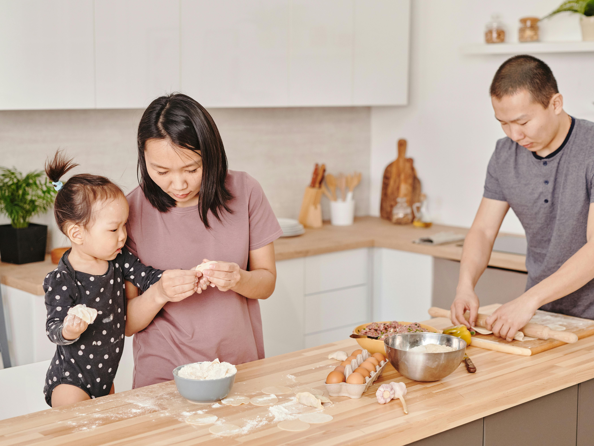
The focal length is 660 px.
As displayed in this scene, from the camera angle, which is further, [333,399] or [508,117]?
[508,117]

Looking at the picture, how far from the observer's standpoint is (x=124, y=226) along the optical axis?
5.42 feet

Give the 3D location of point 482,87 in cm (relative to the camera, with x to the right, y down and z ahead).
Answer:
(100, -74, 360)

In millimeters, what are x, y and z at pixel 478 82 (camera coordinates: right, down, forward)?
(987, -762, 3618)

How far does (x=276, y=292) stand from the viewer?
10.2 ft

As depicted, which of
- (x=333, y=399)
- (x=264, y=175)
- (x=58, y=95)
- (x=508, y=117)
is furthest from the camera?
(x=264, y=175)

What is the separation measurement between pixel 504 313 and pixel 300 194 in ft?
7.20

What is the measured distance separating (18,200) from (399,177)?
7.12 feet

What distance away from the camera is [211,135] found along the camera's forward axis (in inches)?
61.8

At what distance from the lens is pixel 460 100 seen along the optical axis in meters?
3.72

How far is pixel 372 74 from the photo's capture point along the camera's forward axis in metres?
3.68

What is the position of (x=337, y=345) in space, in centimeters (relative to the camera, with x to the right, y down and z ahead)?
(11, 34, 183)

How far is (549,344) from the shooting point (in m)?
1.78

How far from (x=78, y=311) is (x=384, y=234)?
235 centimetres

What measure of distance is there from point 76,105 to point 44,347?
97 centimetres

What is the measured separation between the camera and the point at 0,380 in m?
1.73

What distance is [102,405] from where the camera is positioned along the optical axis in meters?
1.40

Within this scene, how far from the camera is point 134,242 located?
5.60 feet

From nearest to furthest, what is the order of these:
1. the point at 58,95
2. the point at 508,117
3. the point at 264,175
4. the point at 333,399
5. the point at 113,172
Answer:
1. the point at 333,399
2. the point at 508,117
3. the point at 58,95
4. the point at 113,172
5. the point at 264,175

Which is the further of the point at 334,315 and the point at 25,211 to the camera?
the point at 334,315

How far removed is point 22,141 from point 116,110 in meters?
0.47

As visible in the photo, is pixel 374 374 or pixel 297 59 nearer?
pixel 374 374

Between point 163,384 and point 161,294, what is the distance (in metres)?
0.21
